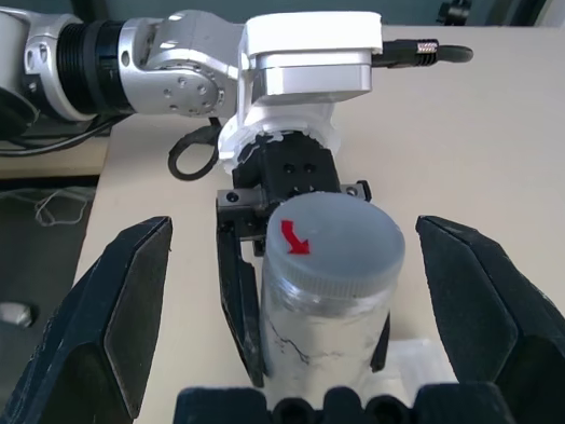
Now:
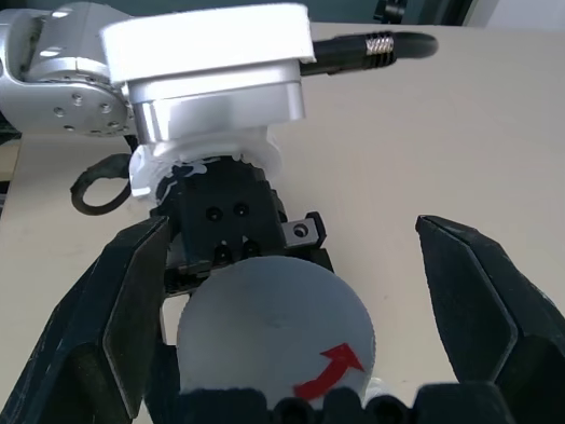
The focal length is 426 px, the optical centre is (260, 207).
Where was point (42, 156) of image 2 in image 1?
[131, 139]
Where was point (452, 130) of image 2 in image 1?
[513, 123]
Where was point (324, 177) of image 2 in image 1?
[383, 163]
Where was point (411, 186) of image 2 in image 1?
[469, 174]
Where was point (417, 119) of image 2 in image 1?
[478, 113]
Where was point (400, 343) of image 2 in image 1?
hidden
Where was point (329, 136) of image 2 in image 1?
[389, 127]
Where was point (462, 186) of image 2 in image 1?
[521, 175]
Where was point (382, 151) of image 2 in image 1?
[441, 142]
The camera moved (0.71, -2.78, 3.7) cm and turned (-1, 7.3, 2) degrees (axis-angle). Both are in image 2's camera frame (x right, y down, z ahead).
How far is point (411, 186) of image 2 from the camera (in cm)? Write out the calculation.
Match in image 1: (469, 174)
Lens distortion: small
With the camera's turn undone = (469, 174) rotated by (1, -7.3, -2) degrees = (404, 162)
Disparity in y = 162 - 186 = -24 px
Pixels from centre = 162 - 207 = -45 px
Depth = (focal length * move down - pixels from centre * move ahead) / disparity = (426 * (-2.78) - (-45) * 3.7) / (-24) = (-1184.28 - (-166.5)) / (-24) = -1017.78 / (-24) = 42.4 cm
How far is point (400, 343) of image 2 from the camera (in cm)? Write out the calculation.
Match in image 1: hidden, so can't triangulate
Estimated depth ≈ 30.1 cm
